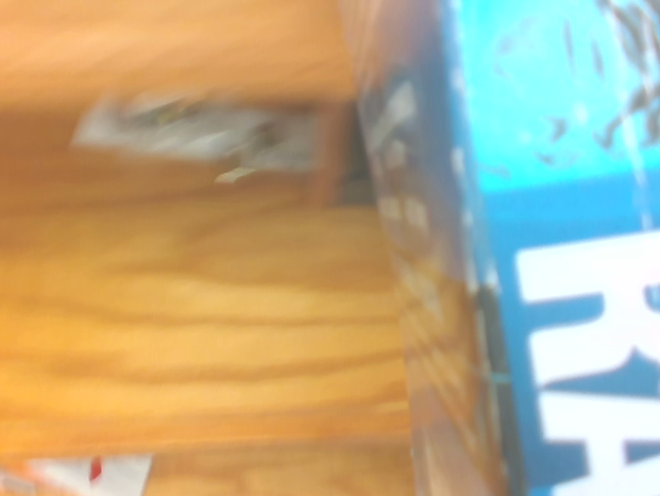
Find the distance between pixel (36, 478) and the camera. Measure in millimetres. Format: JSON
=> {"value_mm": 811}
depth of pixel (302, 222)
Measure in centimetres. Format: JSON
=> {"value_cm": 56.1}
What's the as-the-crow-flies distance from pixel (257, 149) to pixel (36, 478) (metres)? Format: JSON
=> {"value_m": 0.435}
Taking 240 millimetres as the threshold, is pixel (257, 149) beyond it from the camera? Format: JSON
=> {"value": true}
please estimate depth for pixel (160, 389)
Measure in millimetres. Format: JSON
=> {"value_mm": 519}
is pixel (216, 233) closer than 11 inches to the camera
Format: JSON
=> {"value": false}
